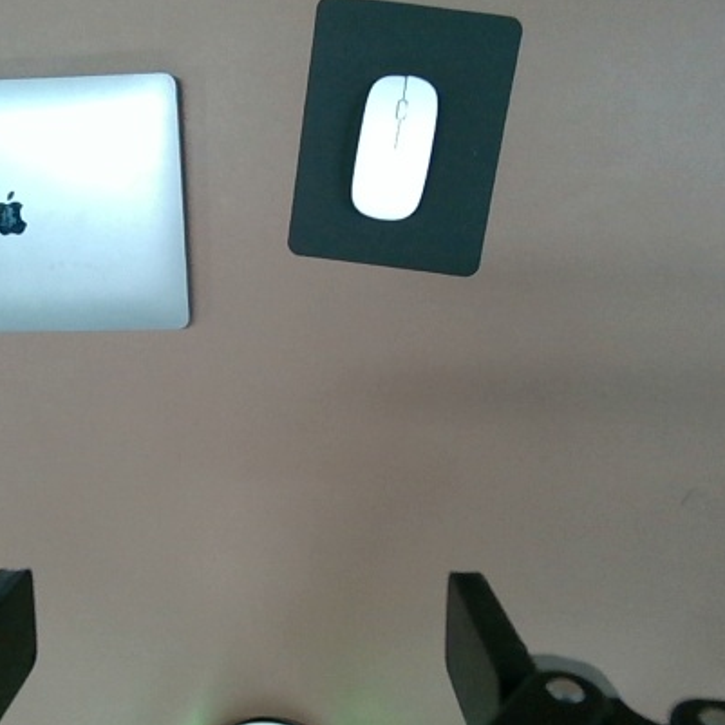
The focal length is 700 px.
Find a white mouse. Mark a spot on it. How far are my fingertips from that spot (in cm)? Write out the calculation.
Where the fingertips would meet: at (240, 609), depth ≈ 16.4 cm
White mouse: at (393, 160), depth ≈ 55.9 cm
Ahead = object depth − fingertip depth = 55.9 − 16.4 = 39.5 cm
Right of the fingertips ≈ 9.7 cm
Down from the fingertips ≈ -20.9 cm
Straight-line distance = √(ahead² + right² + down²) = √(39.5² + 9.7² + (-20.9)²) = 45.7 cm
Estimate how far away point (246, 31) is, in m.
0.56
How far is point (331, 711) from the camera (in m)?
0.71
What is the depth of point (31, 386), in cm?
63.9
